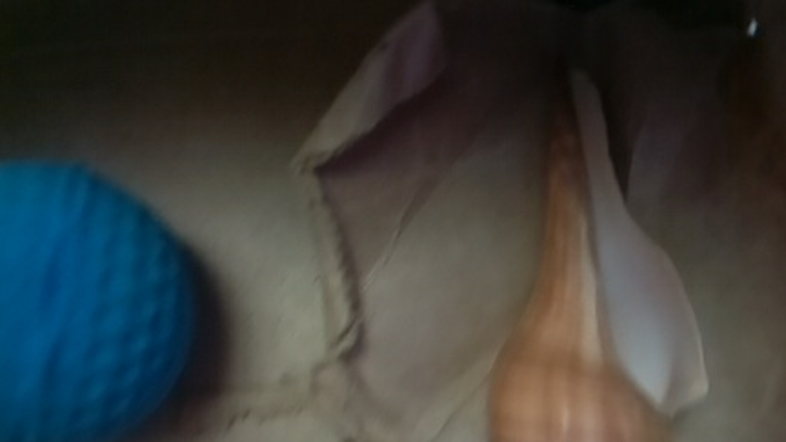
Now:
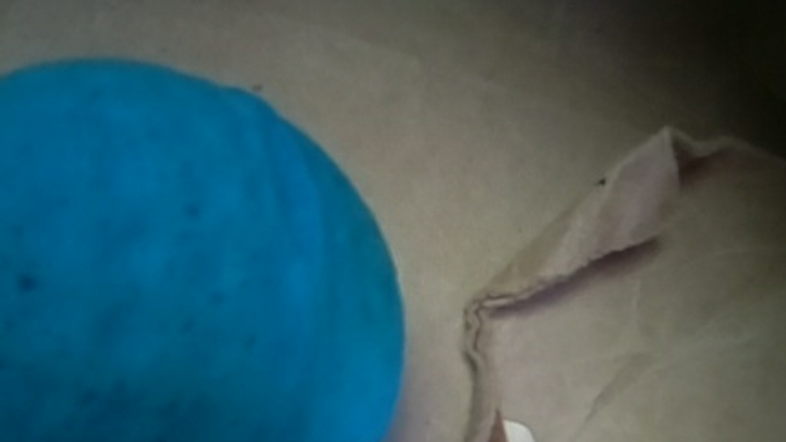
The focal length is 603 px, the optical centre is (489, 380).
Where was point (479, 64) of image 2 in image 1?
[257, 25]
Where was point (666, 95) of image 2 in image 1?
out of view
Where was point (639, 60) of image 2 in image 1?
out of view
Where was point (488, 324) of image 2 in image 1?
[307, 198]
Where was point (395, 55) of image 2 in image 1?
[200, 39]
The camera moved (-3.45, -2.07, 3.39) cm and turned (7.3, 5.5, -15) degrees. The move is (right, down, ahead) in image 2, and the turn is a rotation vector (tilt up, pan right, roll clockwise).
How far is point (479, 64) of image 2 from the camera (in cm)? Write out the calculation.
Same point in image 1: (257, 25)
Lens distortion: too large to triangulate
Depth ~ 7.5 cm
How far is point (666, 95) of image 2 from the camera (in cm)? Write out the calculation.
Same point in image 1: out of view, so can't triangulate
Depth ~ 8.0 cm
